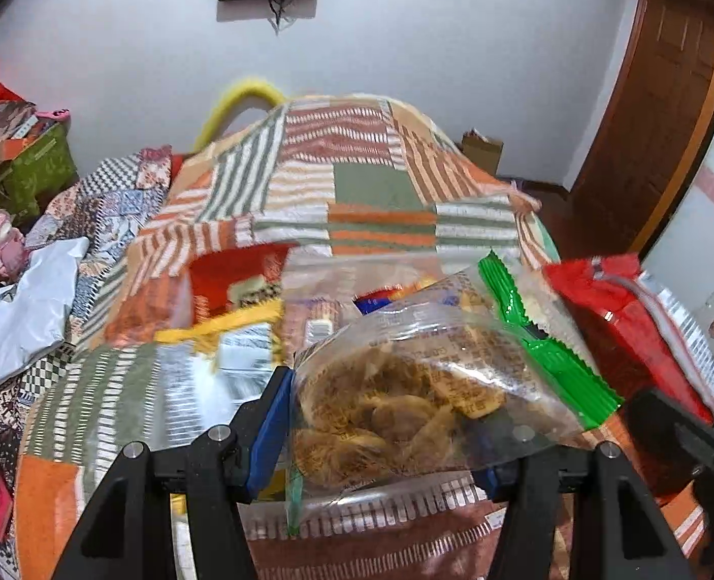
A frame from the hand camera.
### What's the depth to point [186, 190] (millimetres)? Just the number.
420

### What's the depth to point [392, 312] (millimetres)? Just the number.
90

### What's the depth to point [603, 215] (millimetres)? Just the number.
1557

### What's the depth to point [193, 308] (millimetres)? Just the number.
139

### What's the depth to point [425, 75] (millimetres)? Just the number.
1224

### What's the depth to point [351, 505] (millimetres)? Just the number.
156

